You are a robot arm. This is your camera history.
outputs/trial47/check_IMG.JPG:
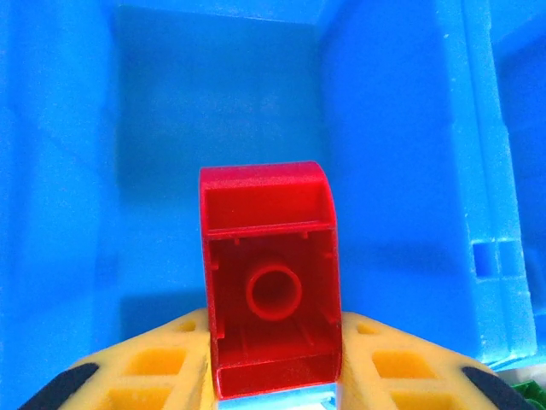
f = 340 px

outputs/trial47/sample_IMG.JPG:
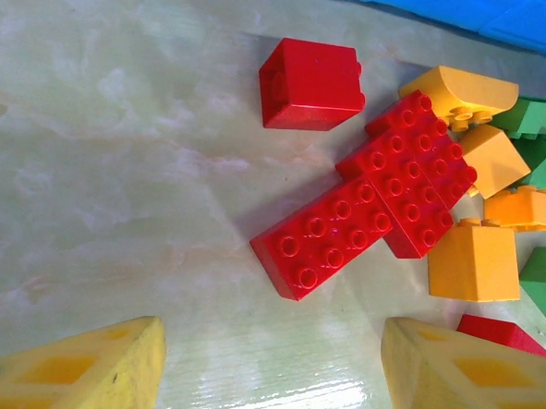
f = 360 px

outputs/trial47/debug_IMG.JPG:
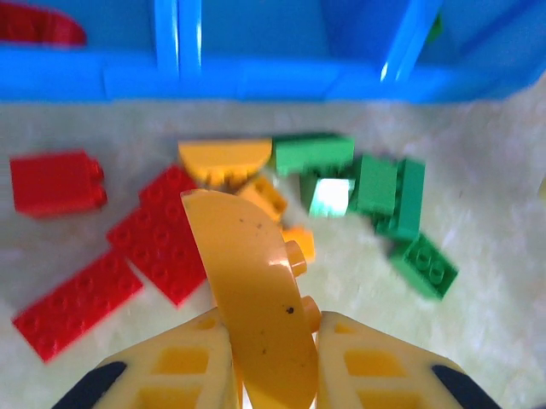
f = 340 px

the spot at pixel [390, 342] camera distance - 7.1 centimetres.
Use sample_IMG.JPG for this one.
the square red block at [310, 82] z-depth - 16.1 centimetres.
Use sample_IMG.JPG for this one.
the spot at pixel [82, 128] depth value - 15.1 centimetres.
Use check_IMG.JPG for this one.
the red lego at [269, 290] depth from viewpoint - 9.2 centimetres.
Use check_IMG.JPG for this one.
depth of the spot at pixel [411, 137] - 13.6 centimetres.
